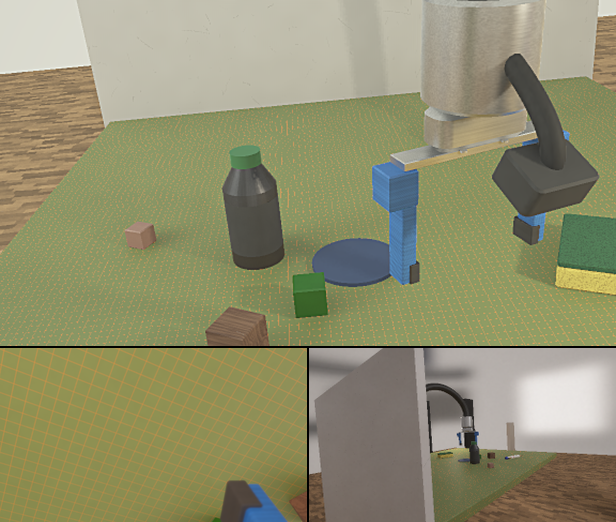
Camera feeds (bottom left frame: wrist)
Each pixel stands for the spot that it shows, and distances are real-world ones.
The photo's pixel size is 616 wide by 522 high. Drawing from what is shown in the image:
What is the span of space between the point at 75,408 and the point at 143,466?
0.064 metres

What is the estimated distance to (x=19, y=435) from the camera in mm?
169

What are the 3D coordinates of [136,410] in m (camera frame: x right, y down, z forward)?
(-0.011, -0.016, 0.169)

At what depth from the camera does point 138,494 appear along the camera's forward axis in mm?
201

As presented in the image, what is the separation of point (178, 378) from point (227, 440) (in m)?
0.059

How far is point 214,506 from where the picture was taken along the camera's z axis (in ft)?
0.703

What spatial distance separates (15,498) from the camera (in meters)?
0.193

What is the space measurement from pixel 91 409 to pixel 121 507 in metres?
0.086

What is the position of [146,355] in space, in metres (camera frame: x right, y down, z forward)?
(-0.004, -0.048, 0.153)

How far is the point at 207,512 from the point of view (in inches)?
8.52

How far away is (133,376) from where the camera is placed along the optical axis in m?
0.158

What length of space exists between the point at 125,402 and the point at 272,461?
121 mm

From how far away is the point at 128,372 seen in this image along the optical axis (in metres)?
0.157

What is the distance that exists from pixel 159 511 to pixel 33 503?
0.100 metres

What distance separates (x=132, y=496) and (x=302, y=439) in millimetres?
135

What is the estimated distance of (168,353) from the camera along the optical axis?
0.154 m

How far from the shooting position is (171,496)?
0.674ft

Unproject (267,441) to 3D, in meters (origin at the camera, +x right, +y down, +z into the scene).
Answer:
(0.083, 0.005, 0.189)
